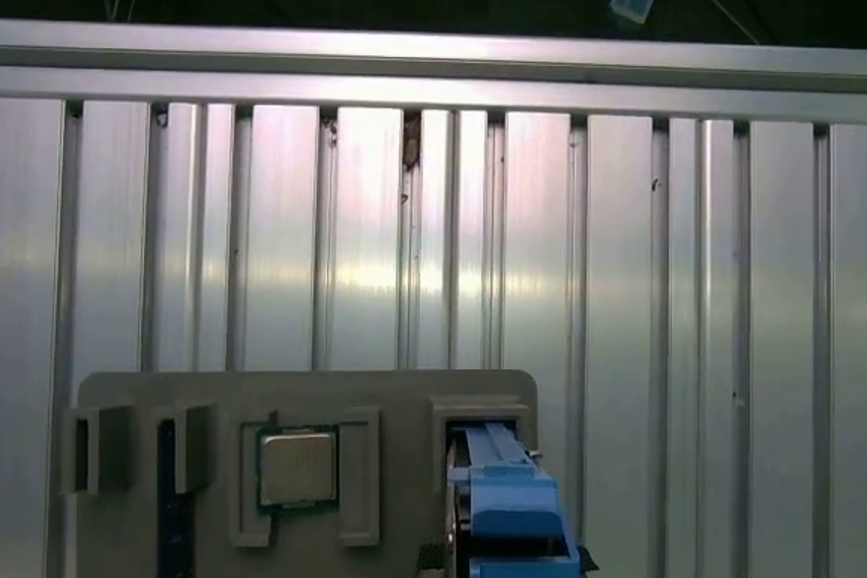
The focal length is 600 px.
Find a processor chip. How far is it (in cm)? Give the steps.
Location: (299, 469)
Edges: (260, 469), (336, 469)
Apparent size = 336 - 260 = 76 px
Real size ≈ 3.2 cm
Distance = focal length * real size / apparent size = 600 * 3.2 / 76 = 25.3 cm
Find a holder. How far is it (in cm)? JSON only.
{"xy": [389, 401], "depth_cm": 26.9}
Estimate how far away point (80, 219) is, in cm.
27.6
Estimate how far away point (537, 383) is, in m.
0.279
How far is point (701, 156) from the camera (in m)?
0.288
